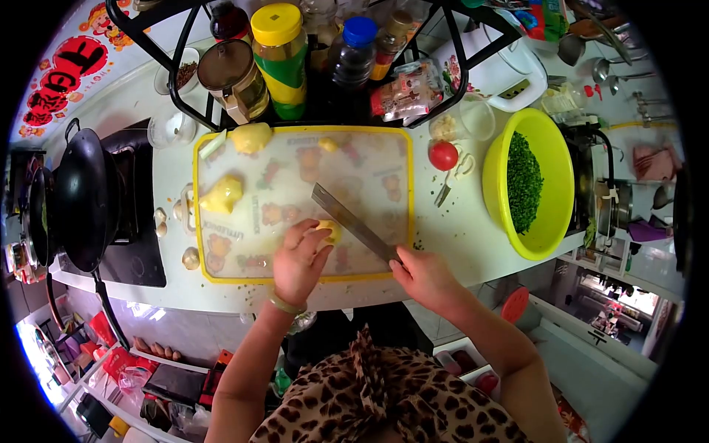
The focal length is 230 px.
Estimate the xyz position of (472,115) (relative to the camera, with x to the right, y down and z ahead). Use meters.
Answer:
(0.302, -0.247, 0.433)

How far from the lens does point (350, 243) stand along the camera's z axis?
17.08 inches

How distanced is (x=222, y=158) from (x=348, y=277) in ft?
1.107

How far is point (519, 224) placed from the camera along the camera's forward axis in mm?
465

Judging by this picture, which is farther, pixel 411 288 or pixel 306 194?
pixel 306 194

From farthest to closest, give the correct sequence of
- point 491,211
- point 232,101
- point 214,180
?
1. point 491,211
2. point 214,180
3. point 232,101

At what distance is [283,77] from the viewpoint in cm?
23.7

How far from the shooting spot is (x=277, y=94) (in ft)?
0.893

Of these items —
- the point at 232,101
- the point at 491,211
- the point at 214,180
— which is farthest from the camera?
the point at 491,211

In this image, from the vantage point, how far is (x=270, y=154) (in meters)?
0.390

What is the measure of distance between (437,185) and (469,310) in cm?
27.6

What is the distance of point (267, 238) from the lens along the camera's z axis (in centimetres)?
41.0

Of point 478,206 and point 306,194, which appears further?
point 478,206

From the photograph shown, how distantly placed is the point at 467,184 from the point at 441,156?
0.107 metres

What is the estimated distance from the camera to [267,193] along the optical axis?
40.0cm

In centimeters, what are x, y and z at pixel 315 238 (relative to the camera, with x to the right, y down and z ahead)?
(-4.5, 2.7, 33.8)

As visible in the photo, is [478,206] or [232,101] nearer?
[232,101]

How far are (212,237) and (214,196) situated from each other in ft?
0.311

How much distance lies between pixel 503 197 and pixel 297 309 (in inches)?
16.38

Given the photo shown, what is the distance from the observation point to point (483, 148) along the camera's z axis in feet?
1.492

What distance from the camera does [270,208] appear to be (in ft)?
1.313

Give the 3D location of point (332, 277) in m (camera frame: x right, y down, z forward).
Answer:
(-0.026, 0.111, 0.433)

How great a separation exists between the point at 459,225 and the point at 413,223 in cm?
13.2
